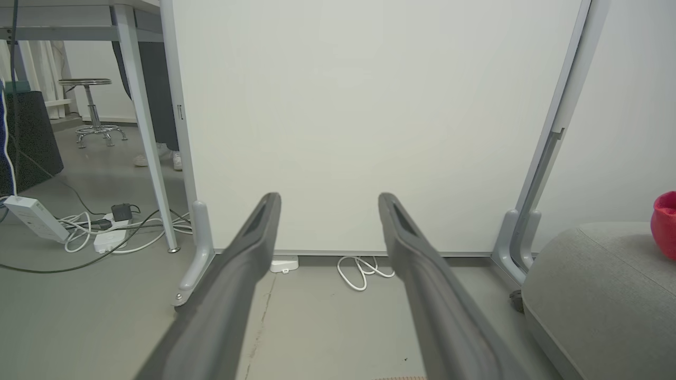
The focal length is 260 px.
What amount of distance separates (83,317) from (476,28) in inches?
48.16

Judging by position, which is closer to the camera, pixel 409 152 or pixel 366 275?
pixel 409 152

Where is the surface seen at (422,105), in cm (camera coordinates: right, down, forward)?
(22.0, -19.7, 67.2)

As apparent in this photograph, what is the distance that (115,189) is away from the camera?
4.501 ft

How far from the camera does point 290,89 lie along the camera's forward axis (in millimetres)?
641

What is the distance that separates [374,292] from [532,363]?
1.356 feet

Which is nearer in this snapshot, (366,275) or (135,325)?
(135,325)

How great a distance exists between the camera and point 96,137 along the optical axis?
7.489ft

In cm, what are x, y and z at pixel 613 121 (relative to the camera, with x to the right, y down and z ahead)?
(79.4, -17.2, 70.7)

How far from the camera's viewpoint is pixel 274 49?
1.987 feet

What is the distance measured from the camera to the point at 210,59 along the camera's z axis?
1.990 ft

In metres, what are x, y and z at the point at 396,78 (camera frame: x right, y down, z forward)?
(0.148, -0.257, 0.643)

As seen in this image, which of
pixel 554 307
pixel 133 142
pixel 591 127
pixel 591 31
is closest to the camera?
pixel 554 307

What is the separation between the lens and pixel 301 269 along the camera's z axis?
2.809 ft

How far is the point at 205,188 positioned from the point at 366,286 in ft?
1.842

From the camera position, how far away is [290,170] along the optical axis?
72.3 centimetres

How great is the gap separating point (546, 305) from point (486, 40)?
62.7 cm

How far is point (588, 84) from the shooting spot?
66.7 centimetres

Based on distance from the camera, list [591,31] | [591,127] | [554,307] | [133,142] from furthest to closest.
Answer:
[133,142] → [591,127] → [591,31] → [554,307]

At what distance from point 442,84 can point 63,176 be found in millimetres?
2120

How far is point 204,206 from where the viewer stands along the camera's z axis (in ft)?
2.464

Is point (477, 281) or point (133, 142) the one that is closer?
point (477, 281)

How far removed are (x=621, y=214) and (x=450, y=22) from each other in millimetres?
887
